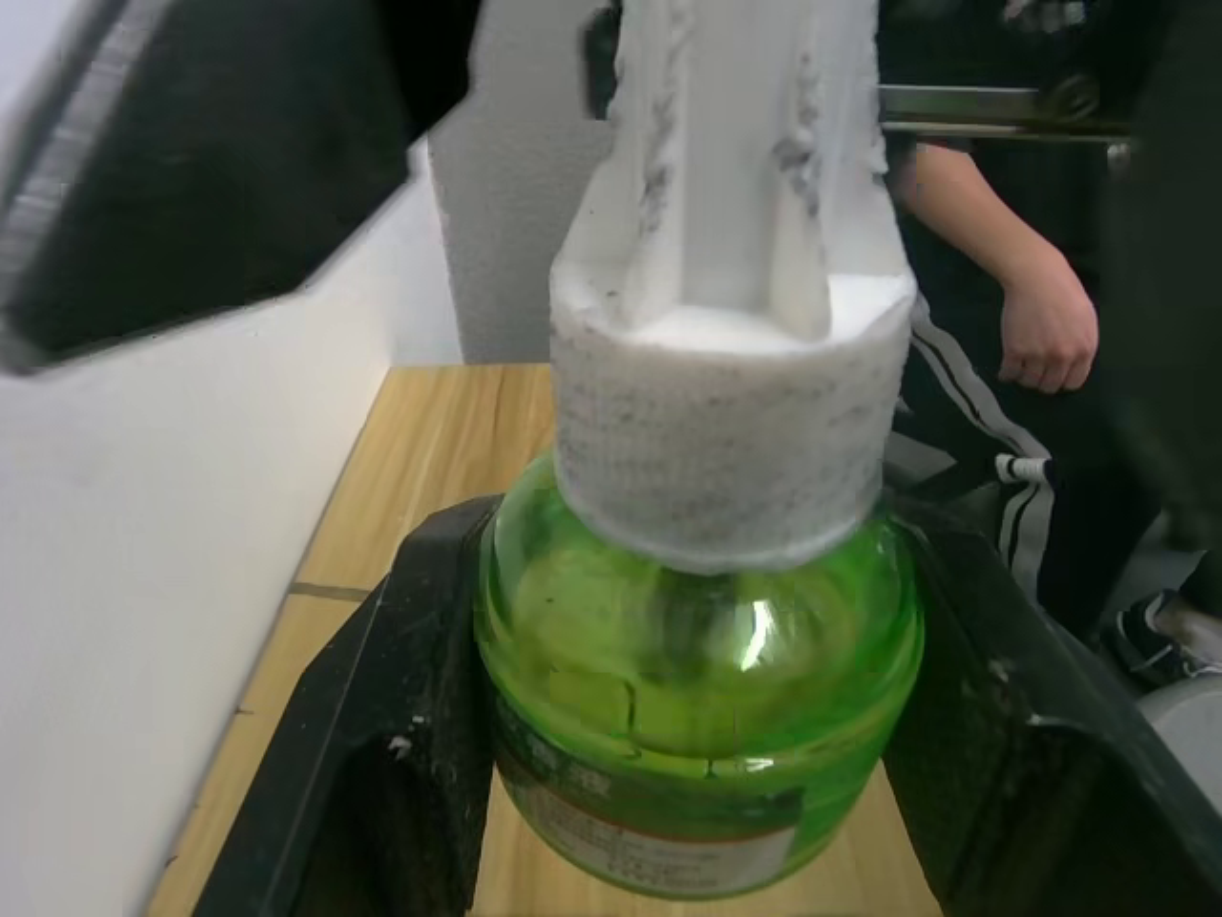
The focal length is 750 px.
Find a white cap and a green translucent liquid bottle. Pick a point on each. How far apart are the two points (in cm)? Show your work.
White cap: pixel (739, 430), depth ≈ 5.1 cm
Green translucent liquid bottle: pixel (694, 725), depth ≈ 5.8 cm
Offset across the image ≈ 2.3 cm
Depth offset = 5.8 − 5.1 = 0.7 cm
Straight-line distance = √(offset across the image² + depth offset²) = √(2.3² + 0.7²) = 2.4 cm
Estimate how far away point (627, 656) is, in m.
0.058
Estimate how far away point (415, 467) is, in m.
0.464
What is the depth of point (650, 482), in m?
0.054
